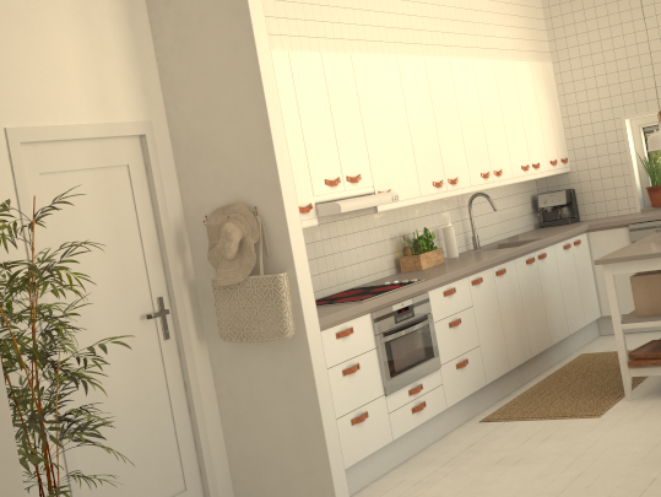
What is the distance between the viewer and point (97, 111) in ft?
16.5

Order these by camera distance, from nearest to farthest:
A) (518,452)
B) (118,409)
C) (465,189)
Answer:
(118,409) < (518,452) < (465,189)

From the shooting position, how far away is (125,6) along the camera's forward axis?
17.3 ft

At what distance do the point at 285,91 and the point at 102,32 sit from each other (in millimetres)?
1097

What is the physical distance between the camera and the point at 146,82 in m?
5.35

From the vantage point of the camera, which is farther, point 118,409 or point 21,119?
point 118,409

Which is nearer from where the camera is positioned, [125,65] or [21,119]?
[21,119]

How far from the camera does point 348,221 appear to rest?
6852 mm

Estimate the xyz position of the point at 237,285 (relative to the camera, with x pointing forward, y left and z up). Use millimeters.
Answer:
(5255, 452, -178)

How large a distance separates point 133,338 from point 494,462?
2018 millimetres

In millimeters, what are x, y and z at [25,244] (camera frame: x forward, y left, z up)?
(4543, 1290, 15)

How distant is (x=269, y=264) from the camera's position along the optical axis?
5237 millimetres

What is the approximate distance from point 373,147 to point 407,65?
83cm

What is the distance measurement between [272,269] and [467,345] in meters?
1.98

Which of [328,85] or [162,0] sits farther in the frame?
[328,85]

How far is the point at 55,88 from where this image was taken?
15.8 ft

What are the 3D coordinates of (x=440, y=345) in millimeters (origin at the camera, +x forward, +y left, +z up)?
(6470, -649, -571)

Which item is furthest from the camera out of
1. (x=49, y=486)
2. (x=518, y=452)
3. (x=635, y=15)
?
(x=635, y=15)

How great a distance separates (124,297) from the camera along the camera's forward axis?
5.08 m

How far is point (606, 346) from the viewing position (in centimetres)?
854

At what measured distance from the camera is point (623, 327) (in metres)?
6.57

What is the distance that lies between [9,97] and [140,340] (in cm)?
131

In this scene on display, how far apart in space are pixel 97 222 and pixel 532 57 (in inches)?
204
